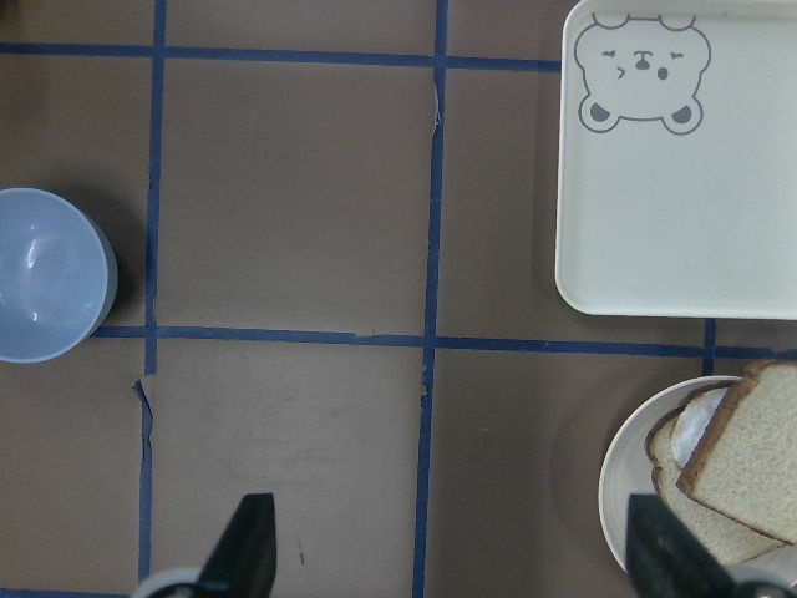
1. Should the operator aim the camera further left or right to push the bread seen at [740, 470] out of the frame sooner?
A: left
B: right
A
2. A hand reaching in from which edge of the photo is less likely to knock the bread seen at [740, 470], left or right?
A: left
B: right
A
